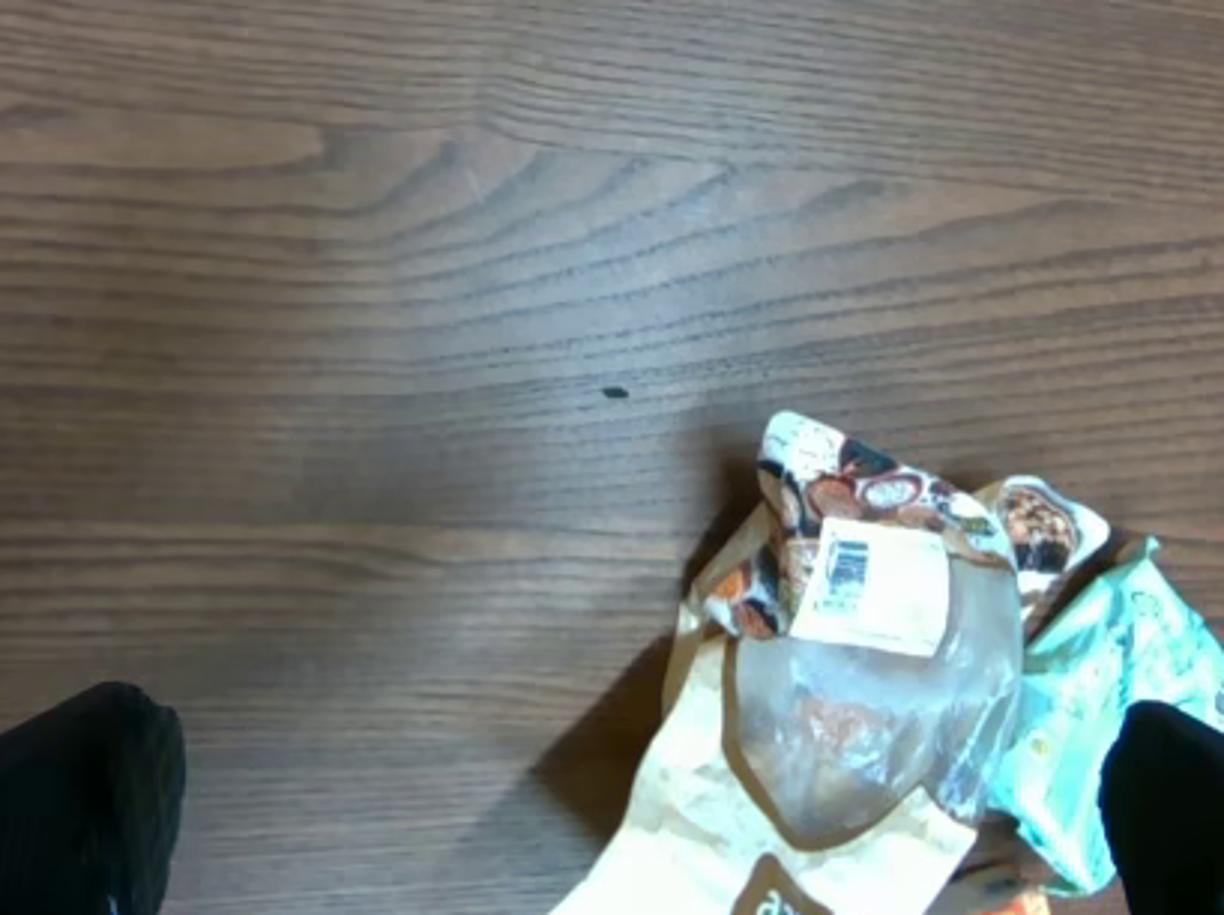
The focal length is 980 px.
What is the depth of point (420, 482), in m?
0.310
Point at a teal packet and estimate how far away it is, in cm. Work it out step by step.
Pixel: (1126, 650)
Edge pixels: (1018, 830), (1189, 610)
Size in the image = sqrt((1189 - 1018)^2 + (830 - 610)^2) = 279 px
Real size: about 10.1 cm
Depth = focal length * real size / size in the image = 980 * 10.1 / 279 = 35.5 cm
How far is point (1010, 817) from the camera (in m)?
0.364
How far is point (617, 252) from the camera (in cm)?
32.0
